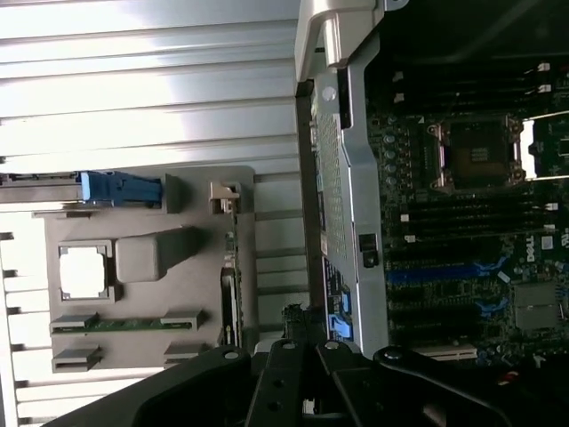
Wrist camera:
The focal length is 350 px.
distance camera the spot at (x=315, y=239)
Reply in plain English. Answer: It's 35.3 centimetres away.
Depth check: is the spot at (x=407, y=25) in front of the spot at (x=96, y=170) from the camera's point of view? Answer: yep
Along the viewing direction, how far away is the spot at (x=47, y=147)? Reply in plain English. Answer: Roughly 36.6 centimetres from the viewpoint.
